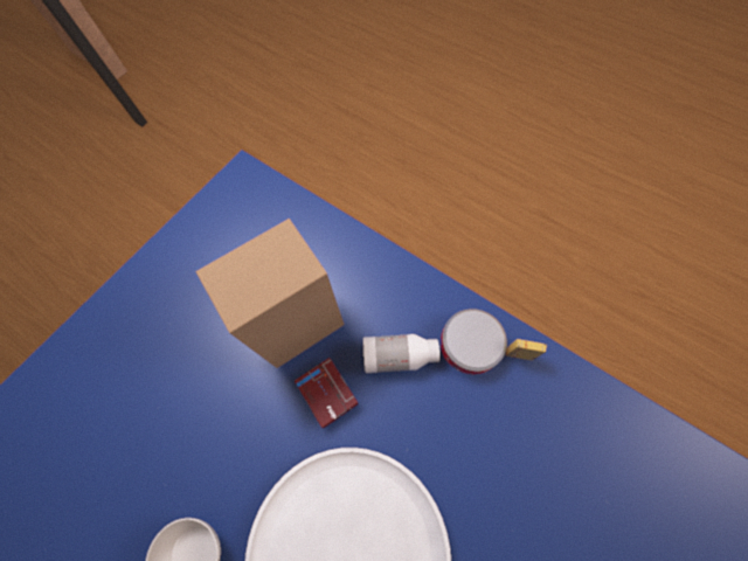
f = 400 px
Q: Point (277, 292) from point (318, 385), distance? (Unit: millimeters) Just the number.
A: 180
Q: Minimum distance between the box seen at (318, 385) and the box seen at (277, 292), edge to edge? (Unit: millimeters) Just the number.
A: 33
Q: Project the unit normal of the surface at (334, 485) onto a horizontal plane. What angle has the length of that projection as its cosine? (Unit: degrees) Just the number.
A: 90
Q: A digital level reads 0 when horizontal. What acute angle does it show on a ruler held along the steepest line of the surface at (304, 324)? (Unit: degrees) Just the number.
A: 90
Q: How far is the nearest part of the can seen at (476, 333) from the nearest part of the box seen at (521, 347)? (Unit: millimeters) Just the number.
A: 7
